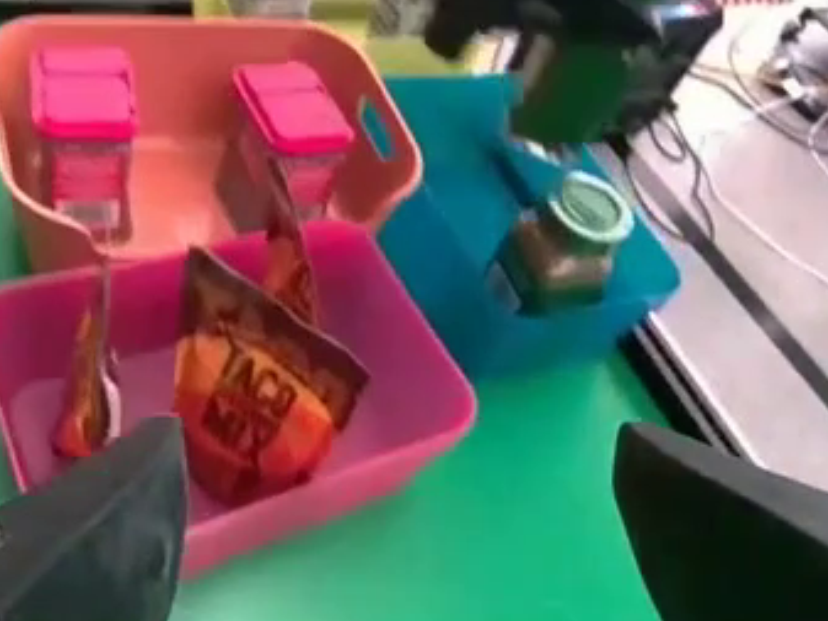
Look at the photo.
The approach-axis offset between the TCP and the blue bin at pixel column 573, row 322 is 11.3 in.
The side offset from the fingertips to the blue bin at pixel column 573, row 322 works out to 4.4 in right.
